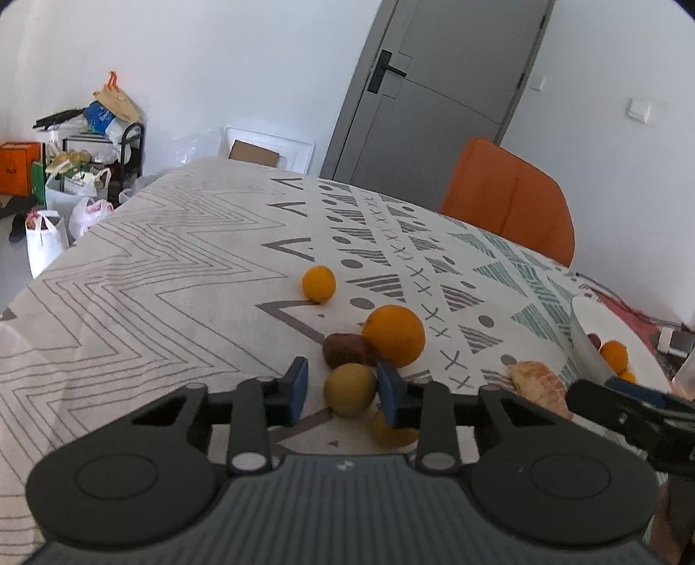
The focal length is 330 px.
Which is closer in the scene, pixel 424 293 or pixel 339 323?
pixel 339 323

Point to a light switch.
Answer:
(640, 110)

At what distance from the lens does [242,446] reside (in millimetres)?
64

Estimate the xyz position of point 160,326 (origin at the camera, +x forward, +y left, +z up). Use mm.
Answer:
(159, 103, -20)

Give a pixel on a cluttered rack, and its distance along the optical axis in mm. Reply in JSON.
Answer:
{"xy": [104, 148], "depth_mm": 1162}

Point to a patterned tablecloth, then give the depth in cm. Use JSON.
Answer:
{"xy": [183, 244], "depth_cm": 22.5}

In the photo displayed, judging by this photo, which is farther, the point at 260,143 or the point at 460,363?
the point at 260,143

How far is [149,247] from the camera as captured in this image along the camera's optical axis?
0.21 meters

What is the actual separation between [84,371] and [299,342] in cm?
12.4

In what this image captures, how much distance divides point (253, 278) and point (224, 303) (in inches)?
1.36

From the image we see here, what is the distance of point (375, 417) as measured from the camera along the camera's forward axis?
149 millimetres

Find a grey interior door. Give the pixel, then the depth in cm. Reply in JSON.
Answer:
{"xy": [435, 96], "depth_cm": 139.7}

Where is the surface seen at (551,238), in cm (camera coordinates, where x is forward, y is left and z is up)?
(78.2, -59.1, 15.0)

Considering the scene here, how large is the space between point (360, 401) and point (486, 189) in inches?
29.16

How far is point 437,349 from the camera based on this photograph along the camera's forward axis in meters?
0.23

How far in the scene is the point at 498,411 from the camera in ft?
0.26

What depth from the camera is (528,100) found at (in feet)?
4.33

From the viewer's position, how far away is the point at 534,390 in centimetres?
20.7

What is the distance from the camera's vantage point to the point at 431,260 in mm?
329

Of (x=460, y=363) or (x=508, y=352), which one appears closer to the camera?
(x=460, y=363)

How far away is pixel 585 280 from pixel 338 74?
54.47 inches
